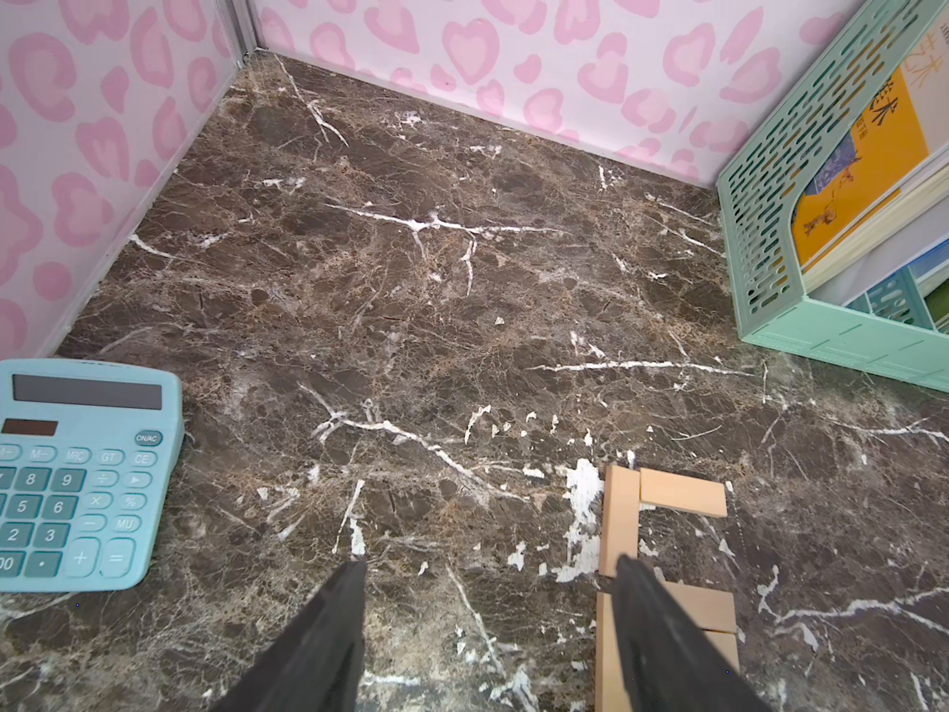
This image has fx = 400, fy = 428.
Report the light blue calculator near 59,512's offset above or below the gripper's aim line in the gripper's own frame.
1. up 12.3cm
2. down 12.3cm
2. down 12.3cm
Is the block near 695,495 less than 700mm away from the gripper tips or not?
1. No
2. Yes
2. Yes
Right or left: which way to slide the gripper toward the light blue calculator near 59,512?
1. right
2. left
2. left
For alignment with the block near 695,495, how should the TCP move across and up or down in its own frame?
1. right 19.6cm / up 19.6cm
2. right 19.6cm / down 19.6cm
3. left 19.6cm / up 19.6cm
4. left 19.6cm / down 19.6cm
2. right 19.6cm / down 19.6cm
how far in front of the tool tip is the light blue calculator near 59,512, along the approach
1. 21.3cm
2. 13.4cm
2. 13.4cm
